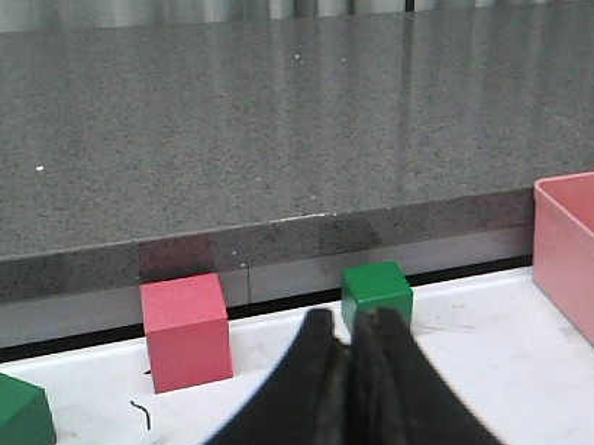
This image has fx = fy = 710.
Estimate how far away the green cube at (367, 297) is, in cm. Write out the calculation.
True size: about 6.2 cm
Endpoints: (342, 300), (414, 292)
Size in the image = sqrt((414 - 342)^2 + (300 - 292)^2) = 72 px
Depth = focal length * true size / size in the image = 710 * 6.2 / 72 = 61.1 cm
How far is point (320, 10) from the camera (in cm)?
117.8
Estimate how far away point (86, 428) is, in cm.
50.8
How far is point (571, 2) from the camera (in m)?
1.277
